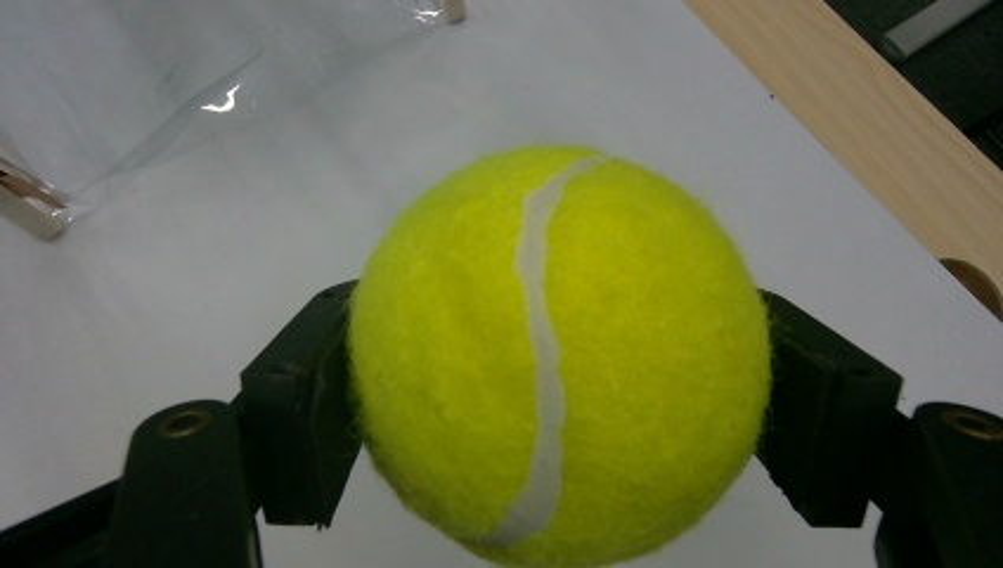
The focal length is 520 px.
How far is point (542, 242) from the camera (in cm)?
6.3
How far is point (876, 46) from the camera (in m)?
1.101
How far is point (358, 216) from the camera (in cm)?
24.7
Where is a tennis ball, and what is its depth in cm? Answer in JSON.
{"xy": [559, 341], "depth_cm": 6.0}
